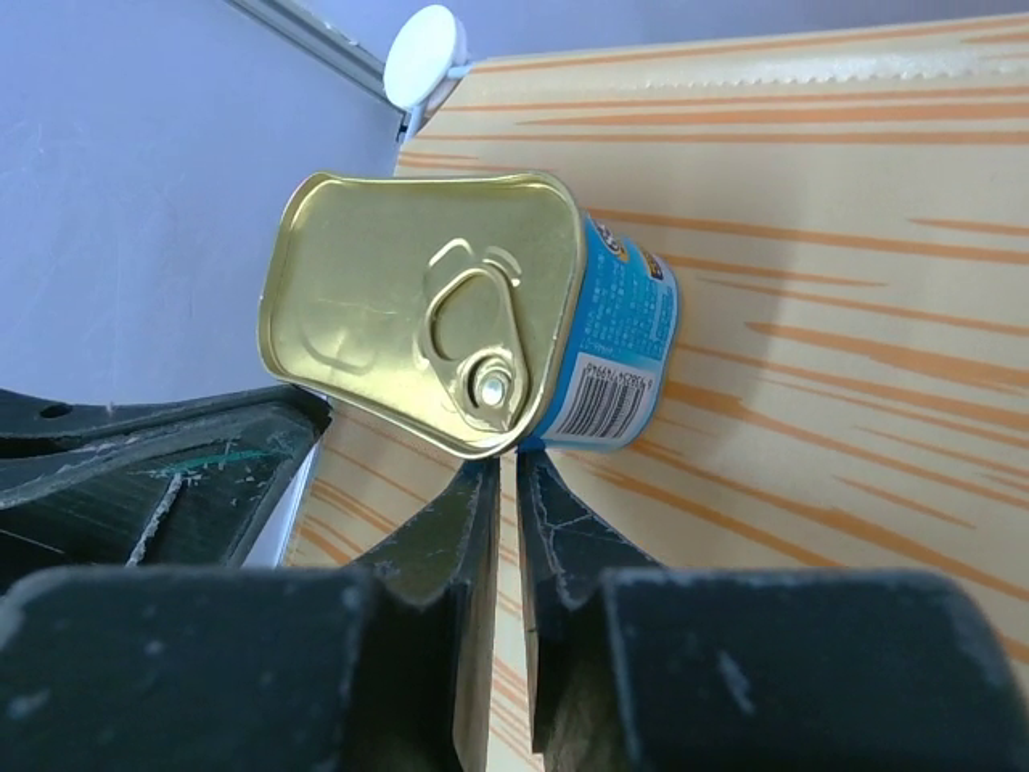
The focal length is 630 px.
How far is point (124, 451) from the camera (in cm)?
15.0
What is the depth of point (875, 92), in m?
0.123
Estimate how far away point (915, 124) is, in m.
0.119
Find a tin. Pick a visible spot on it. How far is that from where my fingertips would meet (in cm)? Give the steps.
Where the fingertips would meet: at (506, 459), depth ≈ 14.9 cm
Tin: at (467, 309), depth ≈ 12.5 cm
Forward = object depth − fingertip depth = 12.5 − 14.9 = -2.4 cm
Right of the fingertips ≈ -0.8 cm
Down from the fingertips ≈ -3.2 cm
Straight-line distance = √(forward² + right² + down²) = √((-2.4)² + (-0.8)² + (-3.2)²) = 4.1 cm
